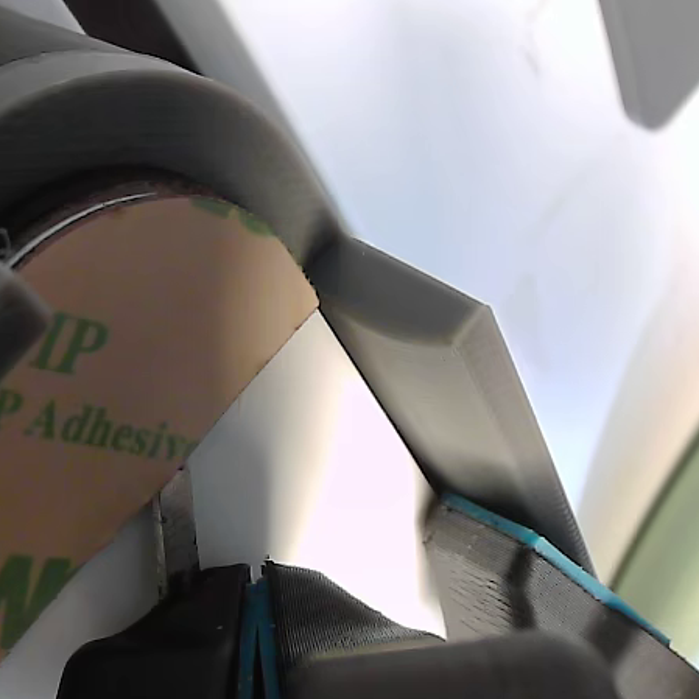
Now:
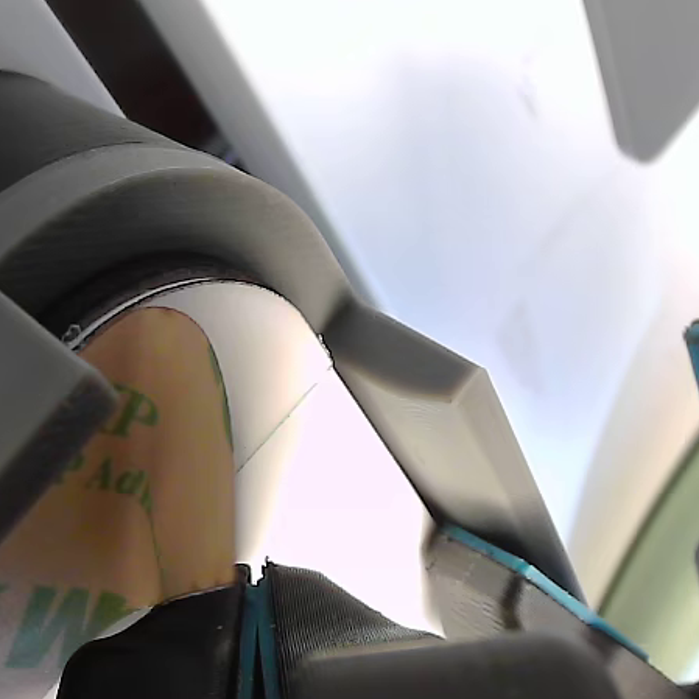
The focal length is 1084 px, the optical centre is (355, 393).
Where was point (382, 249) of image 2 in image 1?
[377, 210]
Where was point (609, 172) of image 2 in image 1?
[615, 137]
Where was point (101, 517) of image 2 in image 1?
[45, 472]
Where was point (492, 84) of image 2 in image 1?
[494, 40]
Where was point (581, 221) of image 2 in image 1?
[586, 188]
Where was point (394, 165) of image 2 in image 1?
[390, 121]
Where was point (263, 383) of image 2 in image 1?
[235, 320]
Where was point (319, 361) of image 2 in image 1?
[304, 301]
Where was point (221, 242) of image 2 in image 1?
[187, 157]
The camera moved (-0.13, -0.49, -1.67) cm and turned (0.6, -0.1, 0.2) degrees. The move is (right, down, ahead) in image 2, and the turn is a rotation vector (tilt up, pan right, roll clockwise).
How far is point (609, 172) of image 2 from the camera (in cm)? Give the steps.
Match in image 1: (615, 137)
Lens distortion: too large to triangulate
Depth ≈ 34.6 cm
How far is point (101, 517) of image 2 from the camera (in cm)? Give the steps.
Match in image 1: (45, 472)
Lens distortion: too large to triangulate
Depth ≈ 11.3 cm
